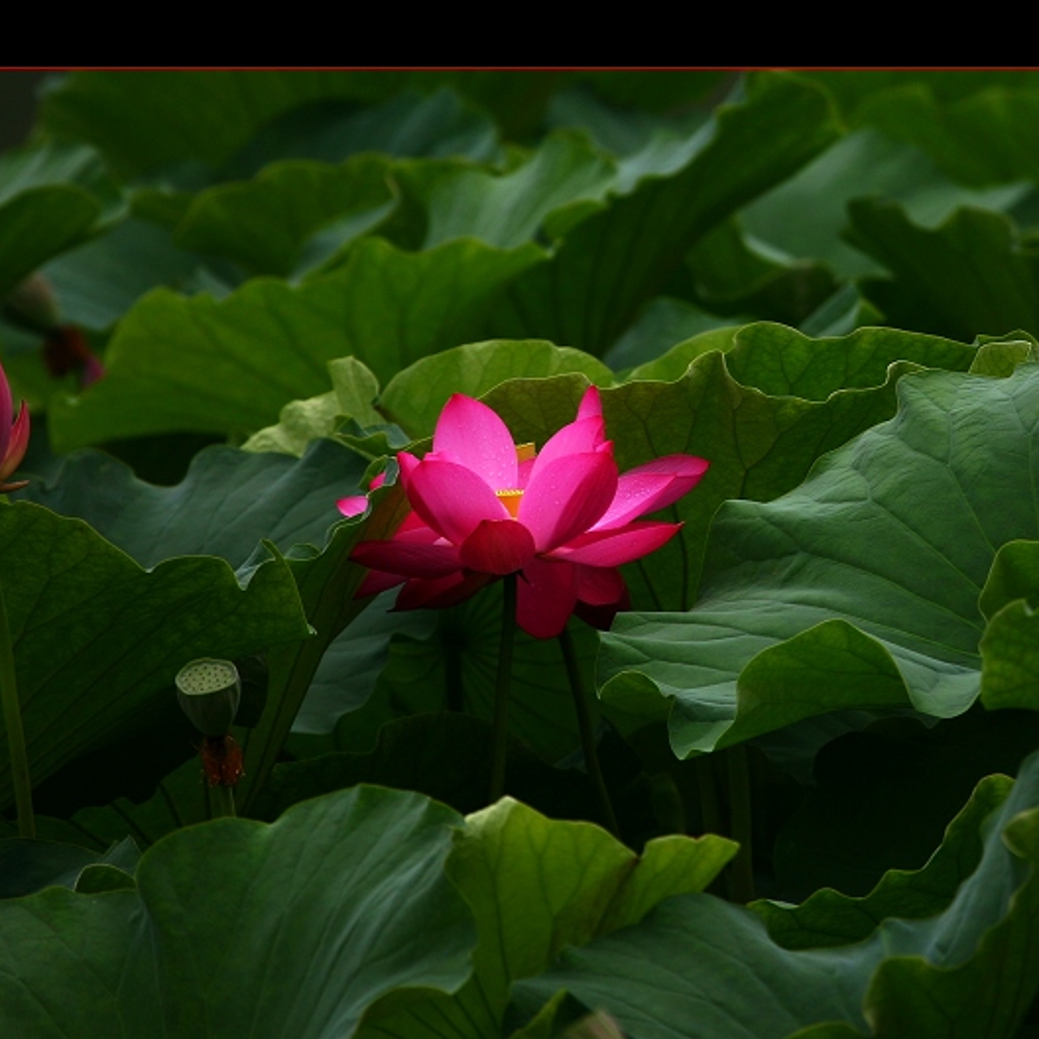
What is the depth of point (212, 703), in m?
4.565
